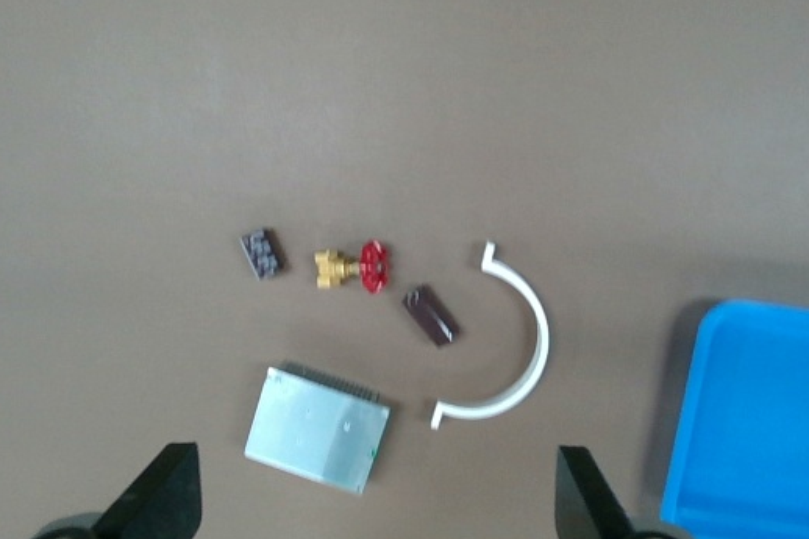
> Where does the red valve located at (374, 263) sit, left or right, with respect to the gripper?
I'm going with left.
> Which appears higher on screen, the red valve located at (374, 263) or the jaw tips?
The red valve located at (374, 263) is higher in the image.
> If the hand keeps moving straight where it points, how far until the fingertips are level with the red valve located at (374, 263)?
Looks like 43.2 cm.
